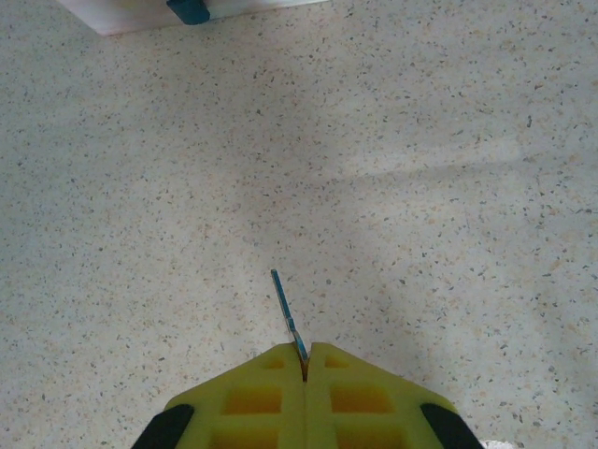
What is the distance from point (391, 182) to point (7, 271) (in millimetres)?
362

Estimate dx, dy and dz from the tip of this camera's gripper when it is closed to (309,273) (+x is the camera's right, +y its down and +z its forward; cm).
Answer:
(0.5, -0.2, 17.1)

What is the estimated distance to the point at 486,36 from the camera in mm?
250

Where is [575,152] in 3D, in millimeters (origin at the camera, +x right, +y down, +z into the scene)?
(172, -47, 227)

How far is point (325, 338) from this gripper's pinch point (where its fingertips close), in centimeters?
16.9

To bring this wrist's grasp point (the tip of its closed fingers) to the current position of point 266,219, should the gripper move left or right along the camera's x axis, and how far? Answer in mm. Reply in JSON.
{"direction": "left", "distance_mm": 27}

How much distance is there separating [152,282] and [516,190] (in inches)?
10.90

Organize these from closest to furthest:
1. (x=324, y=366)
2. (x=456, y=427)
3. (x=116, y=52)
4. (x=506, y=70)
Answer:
(x=456, y=427), (x=324, y=366), (x=506, y=70), (x=116, y=52)

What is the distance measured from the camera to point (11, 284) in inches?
13.46

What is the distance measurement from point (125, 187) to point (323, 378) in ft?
0.981

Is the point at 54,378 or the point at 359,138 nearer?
the point at 359,138

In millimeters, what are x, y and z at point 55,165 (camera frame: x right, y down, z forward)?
(-233, -60, 345)

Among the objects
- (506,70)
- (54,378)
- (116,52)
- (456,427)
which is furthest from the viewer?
(116,52)

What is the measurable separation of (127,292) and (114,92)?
18.4cm

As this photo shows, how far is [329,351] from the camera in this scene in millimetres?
86

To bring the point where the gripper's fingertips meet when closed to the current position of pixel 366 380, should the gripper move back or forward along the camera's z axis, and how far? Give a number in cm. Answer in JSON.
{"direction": "back", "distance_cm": 2.1}

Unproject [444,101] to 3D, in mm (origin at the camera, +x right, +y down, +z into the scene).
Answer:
(100, -88, 253)

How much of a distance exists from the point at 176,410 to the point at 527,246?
234 mm

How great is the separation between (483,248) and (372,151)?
99 millimetres

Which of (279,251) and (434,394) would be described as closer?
(434,394)

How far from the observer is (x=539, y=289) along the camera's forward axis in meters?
0.223

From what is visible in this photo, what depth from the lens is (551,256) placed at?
223mm

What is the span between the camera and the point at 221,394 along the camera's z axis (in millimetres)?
68

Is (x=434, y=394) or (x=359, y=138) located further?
(x=359, y=138)

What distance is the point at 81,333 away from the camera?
31.3cm

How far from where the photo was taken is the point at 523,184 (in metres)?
0.233

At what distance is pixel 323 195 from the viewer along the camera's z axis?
0.880 feet
